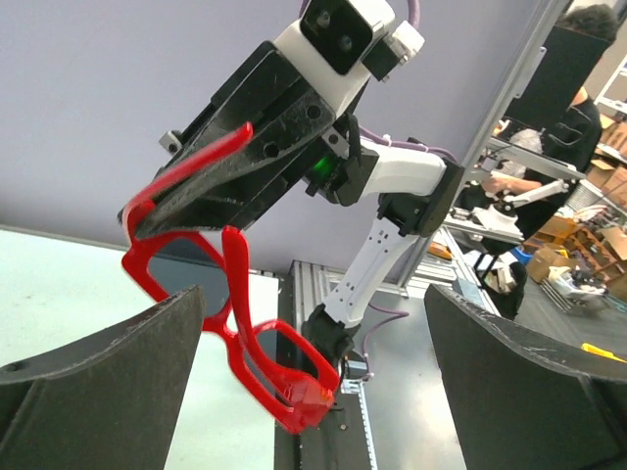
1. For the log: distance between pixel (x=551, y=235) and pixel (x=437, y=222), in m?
~2.53m.
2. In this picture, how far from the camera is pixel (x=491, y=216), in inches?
~54in.
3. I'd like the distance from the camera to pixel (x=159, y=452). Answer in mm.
~107mm.
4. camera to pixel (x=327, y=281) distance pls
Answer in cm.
~93cm.
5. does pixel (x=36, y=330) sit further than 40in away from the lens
No.
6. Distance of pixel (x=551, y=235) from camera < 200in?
Yes.
